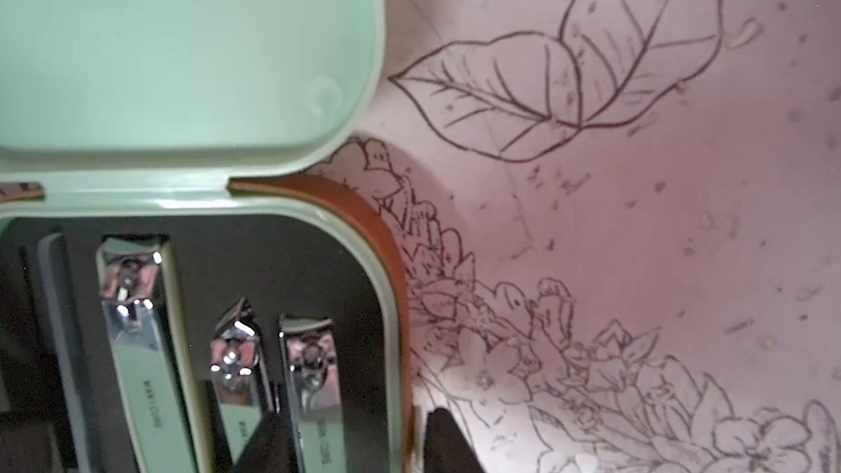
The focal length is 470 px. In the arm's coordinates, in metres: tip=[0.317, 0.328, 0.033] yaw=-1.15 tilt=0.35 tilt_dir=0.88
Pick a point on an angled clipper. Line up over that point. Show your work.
Angled clipper: pixel (238, 366)
Going straight down, the gripper lands at: (364, 409)
Offset right in the image ≈ -0.029 m
Offset up in the image ≈ 0.009 m
Image right, in the arm's axes = (cos(yaw), sin(yaw)) = (cos(-1.15), sin(-1.15)) = (0.408, -0.913)
Image up, in the arm's axes = (-sin(yaw), cos(yaw)) = (0.913, 0.408)
Move = offset right * image right + offset up * image up = -0.029 * (0.408, -0.913) + 0.009 * (0.913, 0.408) = (-0.004, 0.030) m
New position = tip + move = (0.317, 0.328) + (-0.004, 0.030) = (0.313, 0.358) m
Distance to move = sqrt((-0.004)^2 + 0.030^2) = 0.030 m
Already lined up (within 0.02 m)? 0.030 >= 0.02, so no
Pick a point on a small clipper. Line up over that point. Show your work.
Small clipper: pixel (314, 413)
Going straight down, the gripper lands at: (364, 409)
Offset right in the image ≈ -0.012 m
Offset up in the image ≈ -0.002 m
Image right, in the arm's axes = (cos(yaw), sin(yaw)) = (cos(-1.15), sin(-1.15)) = (0.408, -0.913)
Image up, in the arm's axes = (-sin(yaw), cos(yaw)) = (0.913, 0.408)
Move = offset right * image right + offset up * image up = -0.012 * (0.408, -0.913) + (-0.002) * (0.913, 0.408) = (-0.007, 0.010) m
New position = tip + move = (0.317, 0.328) + (-0.007, 0.010) = (0.310, 0.338) m
Distance to move = sqrt((-0.007)^2 + 0.010^2) = 0.012 m
Already lined up (within 0.02 m)? 0.012 < 0.02, so yes
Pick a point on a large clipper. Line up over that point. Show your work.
Large clipper: pixel (146, 380)
Going straight down, the gripper lands at: (364, 409)
Offset right in the image ≈ -0.051 m
Offset up in the image ≈ 0.003 m
Image right, in the arm's axes = (cos(yaw), sin(yaw)) = (cos(-1.15), sin(-1.15)) = (0.408, -0.913)
Image up, in the arm's axes = (-sin(yaw), cos(yaw)) = (0.913, 0.408)
Move = offset right * image right + offset up * image up = -0.051 * (0.408, -0.913) + 0.003 * (0.913, 0.408) = (-0.018, 0.048) m
New position = tip + move = (0.317, 0.328) + (-0.018, 0.048) = (0.299, 0.376) m
Distance to move = sqrt((-0.018)^2 + 0.048^2) = 0.051 m
Already lined up (within 0.02 m)? 0.051 >= 0.02, so no
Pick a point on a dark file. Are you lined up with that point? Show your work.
Dark file: pixel (77, 400)
Going straight down, the gripper lands at: (364, 409)
Offset right in the image ≈ -0.071 m
Offset up in the image ≈ -0.005 m
Image right, in the arm's axes = (cos(yaw), sin(yaw)) = (cos(-1.15), sin(-1.15)) = (0.408, -0.913)
Image up, in the arm's axes = (-sin(yaw), cos(yaw)) = (0.913, 0.408)
Move = offset right * image right + offset up * image up = -0.071 * (0.408, -0.913) + (-0.005) * (0.913, 0.408) = (-0.034, 0.063) m
New position = tip + move = (0.317, 0.328) + (-0.034, 0.063) = (0.283, 0.391) m
Distance to move = sqrt((-0.034)^2 + 0.063^2) = 0.072 m
Lined up (within 0.02 m)? 0.072 >= 0.02, so no
